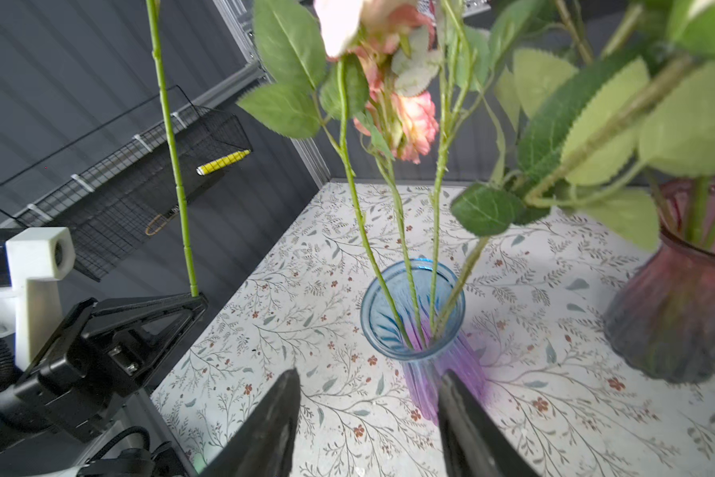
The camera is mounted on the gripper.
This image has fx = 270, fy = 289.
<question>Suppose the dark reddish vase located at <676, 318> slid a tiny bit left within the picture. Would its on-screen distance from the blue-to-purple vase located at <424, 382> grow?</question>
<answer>no</answer>
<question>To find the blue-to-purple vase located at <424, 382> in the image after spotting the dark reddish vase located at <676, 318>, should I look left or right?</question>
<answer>left</answer>
